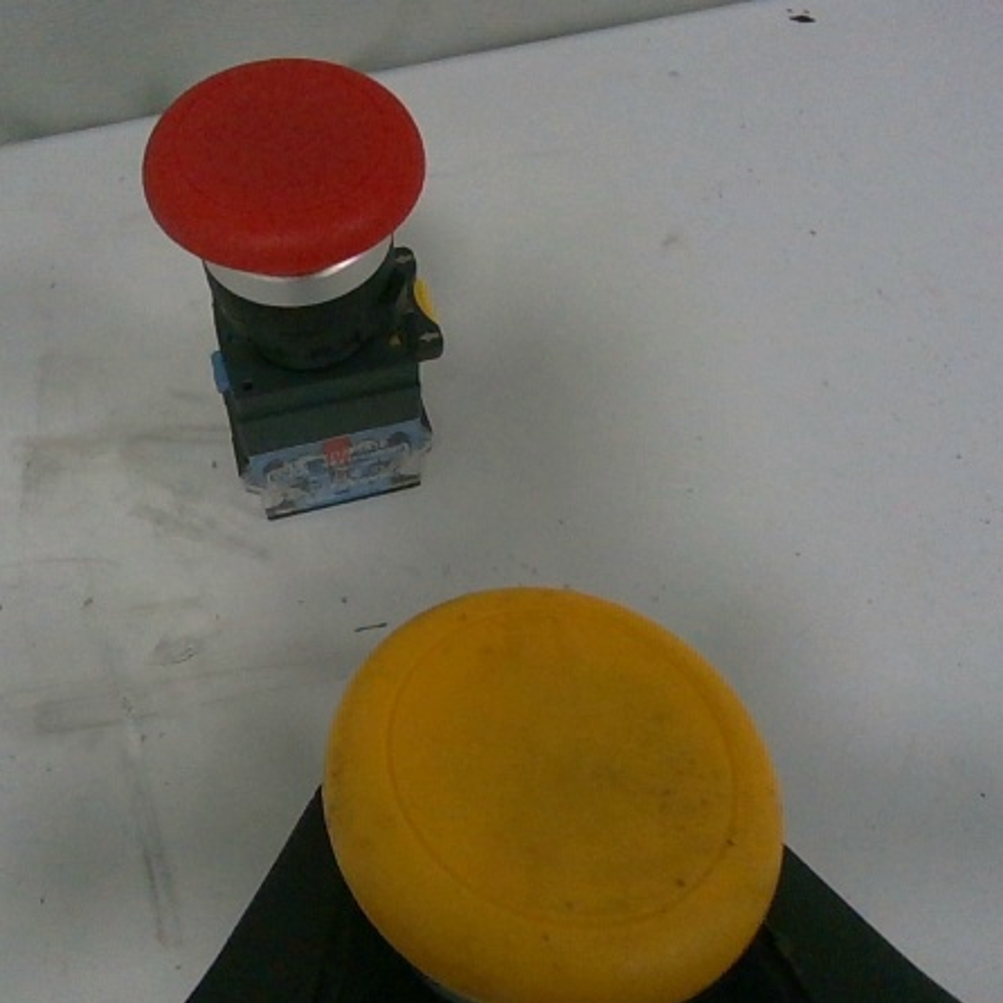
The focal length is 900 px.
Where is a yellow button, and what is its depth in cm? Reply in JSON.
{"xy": [554, 799], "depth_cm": 6.7}
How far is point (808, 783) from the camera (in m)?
0.155
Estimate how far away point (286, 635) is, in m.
0.169
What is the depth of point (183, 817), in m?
0.154
